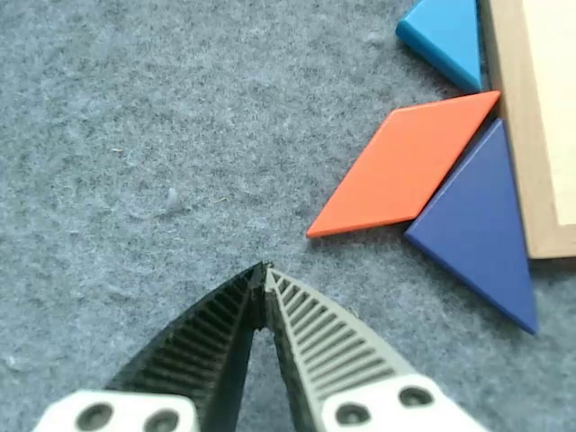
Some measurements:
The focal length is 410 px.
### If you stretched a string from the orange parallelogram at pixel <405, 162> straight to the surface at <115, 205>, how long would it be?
Around 100 mm.

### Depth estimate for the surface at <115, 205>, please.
Around 145 mm.

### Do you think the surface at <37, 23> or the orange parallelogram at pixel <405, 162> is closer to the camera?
The orange parallelogram at pixel <405, 162>.

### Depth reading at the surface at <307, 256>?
Around 136 mm.

